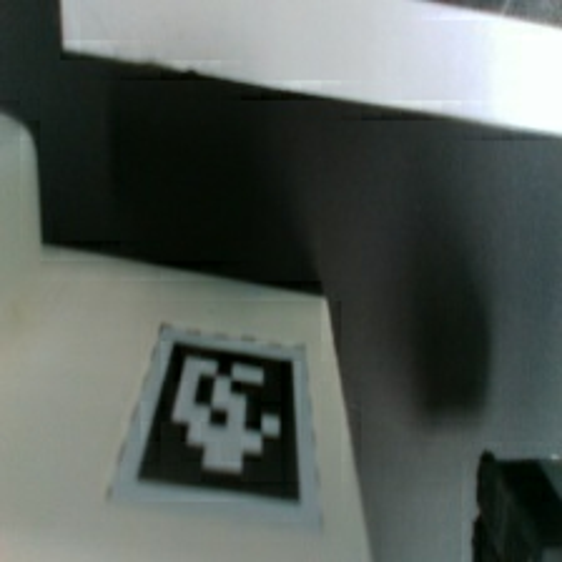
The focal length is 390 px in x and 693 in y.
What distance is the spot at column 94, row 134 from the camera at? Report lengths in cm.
Approx. 7.7 cm.
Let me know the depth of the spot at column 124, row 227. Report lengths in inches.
Approx. 3.2 in.
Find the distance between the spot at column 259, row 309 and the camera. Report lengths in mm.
Approx. 77 mm.
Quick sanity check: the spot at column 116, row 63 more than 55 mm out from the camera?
Yes.
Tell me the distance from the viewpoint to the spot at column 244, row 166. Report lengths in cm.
Approx. 7.9 cm.
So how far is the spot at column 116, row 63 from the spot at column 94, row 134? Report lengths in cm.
Approx. 0.9 cm.
